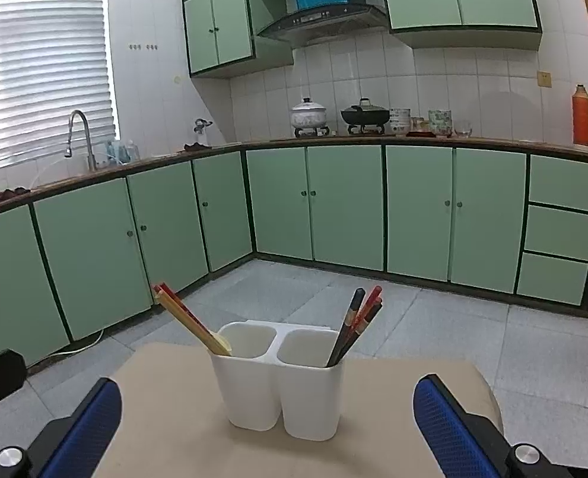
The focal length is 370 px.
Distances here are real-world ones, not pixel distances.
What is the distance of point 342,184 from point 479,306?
0.982m

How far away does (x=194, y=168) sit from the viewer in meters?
2.002

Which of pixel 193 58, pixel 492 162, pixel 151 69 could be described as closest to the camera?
pixel 492 162

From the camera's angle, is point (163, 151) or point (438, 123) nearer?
point (438, 123)

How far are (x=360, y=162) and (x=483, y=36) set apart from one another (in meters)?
1.016

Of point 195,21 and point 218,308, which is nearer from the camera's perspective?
point 218,308

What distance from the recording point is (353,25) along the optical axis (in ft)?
6.509

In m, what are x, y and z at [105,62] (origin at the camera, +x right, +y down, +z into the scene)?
(-1.188, -1.191, 1.948)

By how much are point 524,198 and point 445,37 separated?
0.957 m

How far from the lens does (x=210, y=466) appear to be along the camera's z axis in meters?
0.353

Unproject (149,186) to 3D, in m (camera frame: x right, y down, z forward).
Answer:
(-0.726, -0.276, 1.734)

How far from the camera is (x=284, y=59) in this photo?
2443 mm

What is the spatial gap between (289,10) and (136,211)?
190.9cm

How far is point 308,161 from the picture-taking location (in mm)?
2080

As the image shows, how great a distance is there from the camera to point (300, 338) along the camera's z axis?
416mm

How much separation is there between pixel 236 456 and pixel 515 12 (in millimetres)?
1973

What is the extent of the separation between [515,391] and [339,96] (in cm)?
210.6

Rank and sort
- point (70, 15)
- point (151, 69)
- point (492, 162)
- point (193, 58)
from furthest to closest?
point (193, 58)
point (151, 69)
point (70, 15)
point (492, 162)

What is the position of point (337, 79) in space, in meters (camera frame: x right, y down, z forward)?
(0.315, -1.121, 2.384)

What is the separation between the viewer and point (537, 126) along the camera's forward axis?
1729 mm

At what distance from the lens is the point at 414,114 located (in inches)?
85.04

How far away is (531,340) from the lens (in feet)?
4.269

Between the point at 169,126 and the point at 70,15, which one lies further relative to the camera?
the point at 169,126
